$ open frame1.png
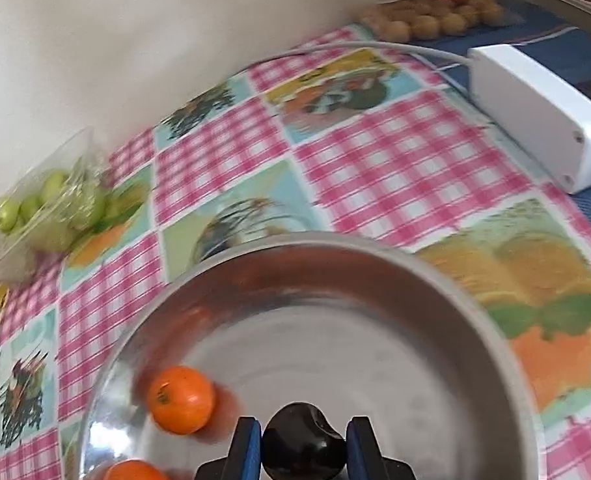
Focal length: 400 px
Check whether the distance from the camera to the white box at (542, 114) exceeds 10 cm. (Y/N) Y
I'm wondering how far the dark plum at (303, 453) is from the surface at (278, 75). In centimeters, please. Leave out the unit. 37.6
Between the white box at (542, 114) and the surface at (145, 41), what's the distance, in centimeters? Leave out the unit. 39.3
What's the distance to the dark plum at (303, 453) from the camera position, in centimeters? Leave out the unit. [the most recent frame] 10.5
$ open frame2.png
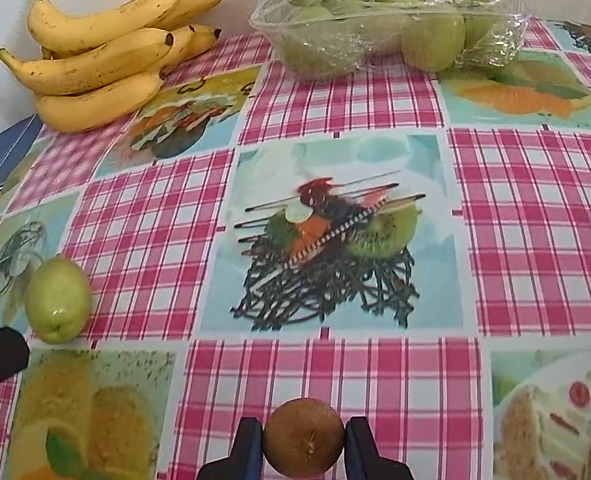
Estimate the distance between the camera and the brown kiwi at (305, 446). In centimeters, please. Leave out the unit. 10.3
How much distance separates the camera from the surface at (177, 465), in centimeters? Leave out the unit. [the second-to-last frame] 19.0
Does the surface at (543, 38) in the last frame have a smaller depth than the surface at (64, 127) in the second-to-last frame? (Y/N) Y
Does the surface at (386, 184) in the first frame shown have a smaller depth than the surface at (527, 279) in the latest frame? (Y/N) N
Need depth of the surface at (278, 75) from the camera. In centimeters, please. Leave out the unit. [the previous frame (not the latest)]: 39.6
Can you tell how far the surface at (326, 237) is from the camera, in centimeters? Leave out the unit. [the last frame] 18.8
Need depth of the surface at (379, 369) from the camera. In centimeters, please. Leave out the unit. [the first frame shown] 18.1
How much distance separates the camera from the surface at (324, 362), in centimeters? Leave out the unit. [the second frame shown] 15.1
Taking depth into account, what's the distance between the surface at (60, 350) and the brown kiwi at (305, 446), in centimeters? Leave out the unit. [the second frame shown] 16.2
